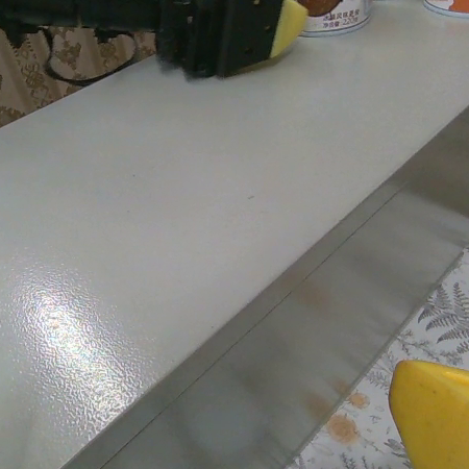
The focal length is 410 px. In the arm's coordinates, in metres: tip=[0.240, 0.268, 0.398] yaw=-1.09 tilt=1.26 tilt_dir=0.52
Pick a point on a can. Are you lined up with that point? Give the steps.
Can: at (339, 4)
Where the gripper would land if it went straight down: (203, 438)
Error right in the image ≈ 0.114 m
Error up in the image ≈ 0.270 m
Image right, in the arm's axes = (cos(yaw), sin(yaw)) = (cos(-1.09), sin(-1.09)) = (0.462, -0.887)
Image up, in the arm's axes = (-sin(yaw), cos(yaw)) = (0.887, 0.462)
Move = error right × image right + error up × image up = 0.114 × (0.462, -0.887) + 0.270 × (0.887, 0.462) = (0.292, 0.024) m
Goal = tip + move = (0.240, 0.268) + (0.292, 0.024) = (0.532, 0.292) m
Distance to move = √(0.292² + 0.024²) = 0.293 m
Lined up (within 0.02 m)? 0.293 ≥ 0.02, so no
